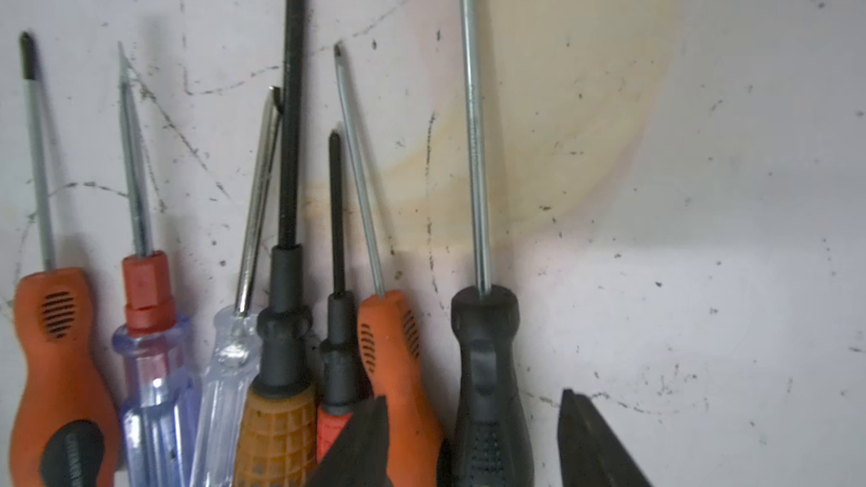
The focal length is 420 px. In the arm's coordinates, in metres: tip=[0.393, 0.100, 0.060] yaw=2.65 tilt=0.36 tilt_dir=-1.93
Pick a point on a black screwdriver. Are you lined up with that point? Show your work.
Black screwdriver: pixel (488, 397)
Spot straight below the gripper: (475, 359)
Gap right in the image ~ 0.005 m
Gap up in the image ~ -0.011 m
Image right, in the arm's axes = (cos(yaw), sin(yaw)) = (cos(2.65), sin(2.65)) = (-0.882, 0.472)
Image up, in the arm's axes = (-sin(yaw), cos(yaw)) = (-0.472, -0.882)
Move = gap right * image right + gap up * image up = 0.005 * (-0.882, 0.472) + (-0.011) * (-0.472, -0.882) = (0.001, 0.012) m
Goal = tip + move = (0.393, 0.100) + (0.001, 0.012) = (0.394, 0.112) m
Distance to move = sqrt(0.001**2 + 0.012**2) = 0.012 m
Lined up (within 0.02 m)? 0.012 < 0.02, so yes
